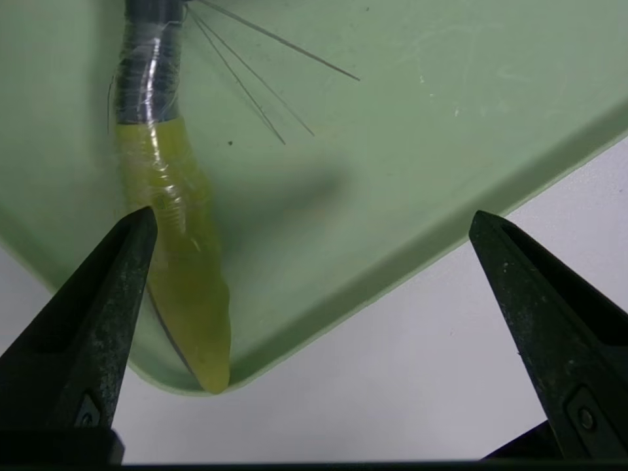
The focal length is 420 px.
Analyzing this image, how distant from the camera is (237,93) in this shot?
0.15 metres

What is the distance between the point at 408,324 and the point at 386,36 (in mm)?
127

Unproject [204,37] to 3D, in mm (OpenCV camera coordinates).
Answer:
(-39, -70, 147)

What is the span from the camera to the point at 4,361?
68 millimetres

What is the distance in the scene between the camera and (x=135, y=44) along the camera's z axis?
117 mm

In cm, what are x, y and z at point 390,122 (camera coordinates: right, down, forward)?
(3.0, -4.5, 17.0)

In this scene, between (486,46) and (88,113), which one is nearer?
(88,113)

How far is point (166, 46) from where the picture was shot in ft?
0.39

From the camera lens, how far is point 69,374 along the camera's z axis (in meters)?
0.07

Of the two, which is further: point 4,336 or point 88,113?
point 4,336

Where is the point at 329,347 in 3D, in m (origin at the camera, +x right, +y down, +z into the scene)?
(0.007, 0.053, 0.202)

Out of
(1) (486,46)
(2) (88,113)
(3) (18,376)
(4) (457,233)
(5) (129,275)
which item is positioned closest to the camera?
(3) (18,376)

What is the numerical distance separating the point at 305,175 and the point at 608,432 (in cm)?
12.3

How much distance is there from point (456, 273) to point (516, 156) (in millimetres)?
57

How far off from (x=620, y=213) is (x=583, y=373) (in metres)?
0.16

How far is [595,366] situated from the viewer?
0.256ft

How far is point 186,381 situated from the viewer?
18.3cm

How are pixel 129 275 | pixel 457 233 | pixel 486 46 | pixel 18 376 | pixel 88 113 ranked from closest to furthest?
pixel 18 376, pixel 129 275, pixel 88 113, pixel 486 46, pixel 457 233

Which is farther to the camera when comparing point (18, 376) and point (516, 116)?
point (516, 116)

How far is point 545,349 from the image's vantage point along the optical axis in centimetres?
9.4

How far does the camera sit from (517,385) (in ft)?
0.76

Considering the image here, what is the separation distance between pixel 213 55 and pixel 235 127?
26 mm

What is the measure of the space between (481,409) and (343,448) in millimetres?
77
